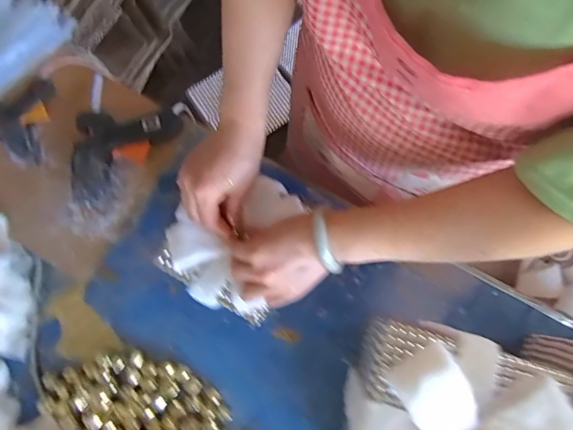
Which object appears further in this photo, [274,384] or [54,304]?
[54,304]

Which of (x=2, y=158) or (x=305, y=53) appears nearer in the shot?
(x=305, y=53)

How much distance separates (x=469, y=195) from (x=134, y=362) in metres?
0.561

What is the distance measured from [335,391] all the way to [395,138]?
424 mm

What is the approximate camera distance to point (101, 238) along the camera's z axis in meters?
0.711

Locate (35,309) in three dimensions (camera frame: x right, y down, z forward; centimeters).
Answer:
(-40.3, 15.3, 71.4)

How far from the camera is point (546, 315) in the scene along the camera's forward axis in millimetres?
609

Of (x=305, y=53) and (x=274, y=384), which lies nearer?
(x=305, y=53)

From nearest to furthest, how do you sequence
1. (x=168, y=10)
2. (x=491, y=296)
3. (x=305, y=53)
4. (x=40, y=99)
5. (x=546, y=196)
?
(x=546, y=196) → (x=305, y=53) → (x=491, y=296) → (x=40, y=99) → (x=168, y=10)

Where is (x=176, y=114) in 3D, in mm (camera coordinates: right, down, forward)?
(-188, -178, 719)

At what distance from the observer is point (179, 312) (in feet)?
2.190

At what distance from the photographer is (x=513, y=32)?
176 millimetres

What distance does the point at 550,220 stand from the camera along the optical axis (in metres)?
0.289

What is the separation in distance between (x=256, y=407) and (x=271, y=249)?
337mm

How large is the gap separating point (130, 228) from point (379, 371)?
48.3 cm

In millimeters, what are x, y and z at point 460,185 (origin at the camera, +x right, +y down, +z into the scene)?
(161, -27, 347)

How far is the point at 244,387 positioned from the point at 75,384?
26.3 centimetres

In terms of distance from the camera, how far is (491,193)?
1.056ft

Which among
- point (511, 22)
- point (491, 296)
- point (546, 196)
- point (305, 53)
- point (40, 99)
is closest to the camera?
point (511, 22)

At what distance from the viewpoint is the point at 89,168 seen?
682mm

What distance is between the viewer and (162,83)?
4.951ft

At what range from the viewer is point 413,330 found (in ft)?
1.388

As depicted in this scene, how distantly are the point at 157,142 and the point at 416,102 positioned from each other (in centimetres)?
50.4
